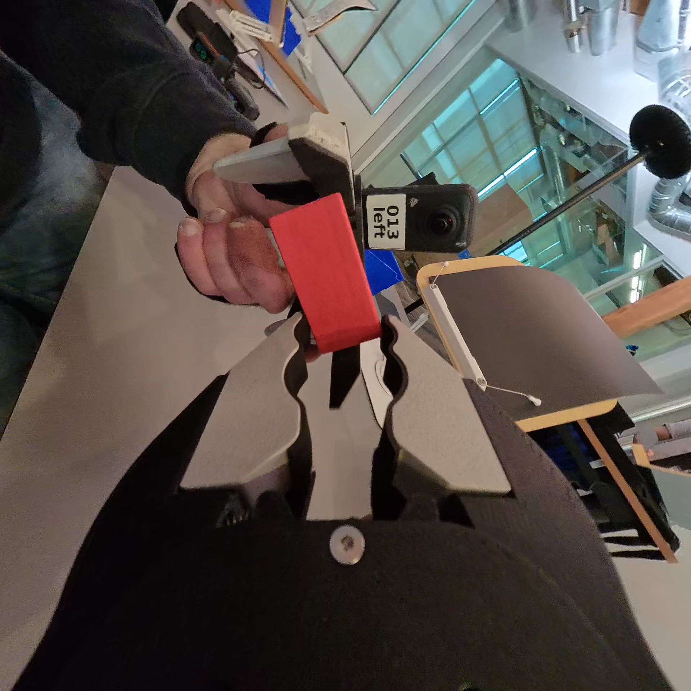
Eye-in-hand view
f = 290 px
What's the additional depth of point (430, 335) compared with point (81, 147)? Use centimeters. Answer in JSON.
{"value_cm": 335.5}
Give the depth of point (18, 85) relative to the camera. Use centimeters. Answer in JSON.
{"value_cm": 27.7}
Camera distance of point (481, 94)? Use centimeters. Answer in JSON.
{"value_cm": 459.3}
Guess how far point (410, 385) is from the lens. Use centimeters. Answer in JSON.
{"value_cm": 9.0}
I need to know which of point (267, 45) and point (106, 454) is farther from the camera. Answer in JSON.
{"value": "point (267, 45)"}
